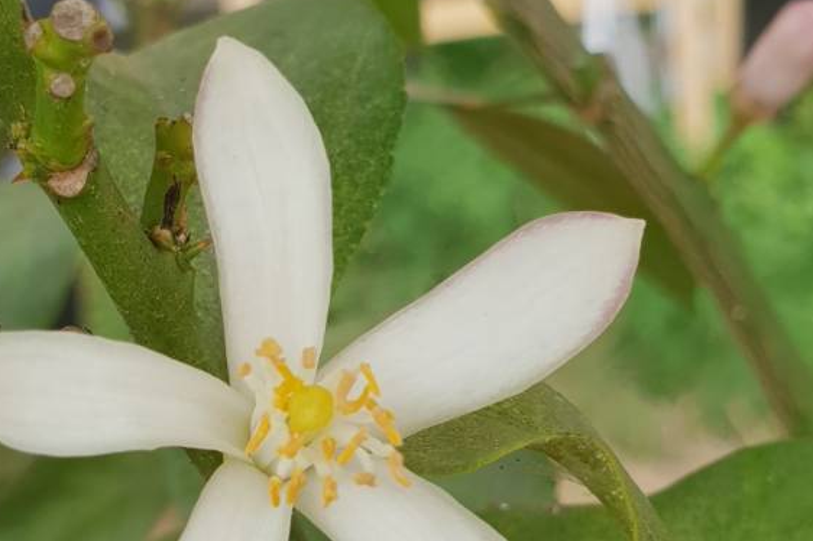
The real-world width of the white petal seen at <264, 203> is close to 0.3 in.
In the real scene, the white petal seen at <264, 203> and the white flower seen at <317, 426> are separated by 0.6 in, point to point.
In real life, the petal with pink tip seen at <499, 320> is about 0.8 in long.
